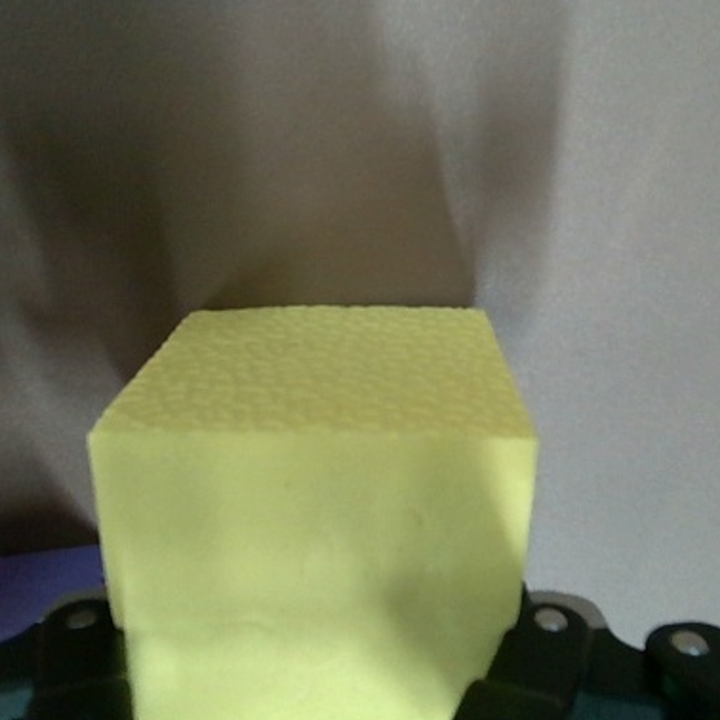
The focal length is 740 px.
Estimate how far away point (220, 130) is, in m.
0.132
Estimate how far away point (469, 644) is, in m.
0.112
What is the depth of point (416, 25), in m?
0.125
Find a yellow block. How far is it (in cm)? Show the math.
Pixel: (313, 471)
Endpoints: (100, 526), (526, 526)
Span in the image = 526 - 100 = 426 px
Physical span ≈ 6.0 cm
Depth = focal length * physical span / span in the image = 740 * 6.0 / 426 = 10.4 cm
